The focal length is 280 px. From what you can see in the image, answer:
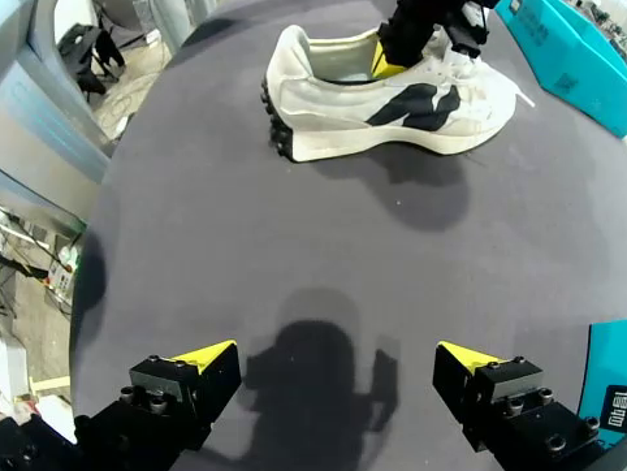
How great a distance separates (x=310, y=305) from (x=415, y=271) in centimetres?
9.7

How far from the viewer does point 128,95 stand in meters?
1.398

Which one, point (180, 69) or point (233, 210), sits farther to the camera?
point (180, 69)

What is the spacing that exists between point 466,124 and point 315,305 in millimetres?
230

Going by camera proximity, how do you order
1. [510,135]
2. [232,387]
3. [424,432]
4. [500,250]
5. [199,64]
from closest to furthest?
1. [232,387]
2. [424,432]
3. [500,250]
4. [510,135]
5. [199,64]

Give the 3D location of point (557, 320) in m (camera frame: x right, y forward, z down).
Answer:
(0.270, 0.203, 0.093)

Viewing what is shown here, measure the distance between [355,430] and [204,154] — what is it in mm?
310

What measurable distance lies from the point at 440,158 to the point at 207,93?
0.297 m

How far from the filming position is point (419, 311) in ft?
0.718

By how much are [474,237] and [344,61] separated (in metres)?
0.213

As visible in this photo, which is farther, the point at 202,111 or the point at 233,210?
the point at 202,111

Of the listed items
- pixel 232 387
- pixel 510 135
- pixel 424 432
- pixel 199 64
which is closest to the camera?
pixel 232 387

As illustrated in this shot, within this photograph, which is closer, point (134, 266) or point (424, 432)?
point (424, 432)

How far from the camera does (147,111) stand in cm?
30.6

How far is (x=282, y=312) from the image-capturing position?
22.4 centimetres

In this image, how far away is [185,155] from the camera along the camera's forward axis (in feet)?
0.907

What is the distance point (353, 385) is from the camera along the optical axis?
20.3 cm

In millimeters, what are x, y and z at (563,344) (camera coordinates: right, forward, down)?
(282, 194, 122)

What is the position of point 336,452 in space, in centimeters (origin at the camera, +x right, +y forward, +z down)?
(1.5, 18.4, 18.9)

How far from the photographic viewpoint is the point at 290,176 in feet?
0.858

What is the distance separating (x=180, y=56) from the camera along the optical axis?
34.2 cm

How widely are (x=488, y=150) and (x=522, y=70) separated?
0.882 ft

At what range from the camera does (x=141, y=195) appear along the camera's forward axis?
0.869 ft
